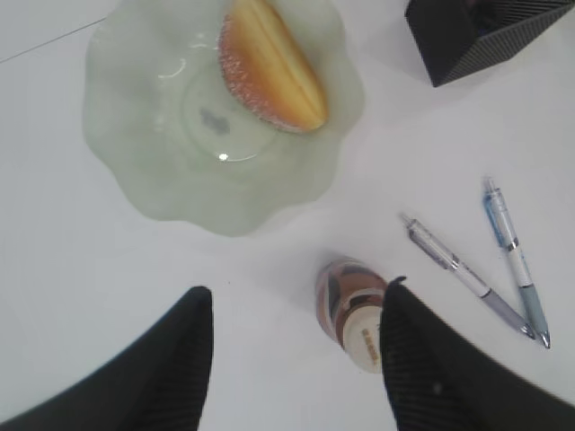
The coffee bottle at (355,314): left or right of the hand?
Right, that's it.
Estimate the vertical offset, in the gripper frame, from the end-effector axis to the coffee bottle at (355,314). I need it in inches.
Shift 2.5 in down.
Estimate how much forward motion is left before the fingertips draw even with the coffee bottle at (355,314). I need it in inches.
3.6 in forward.
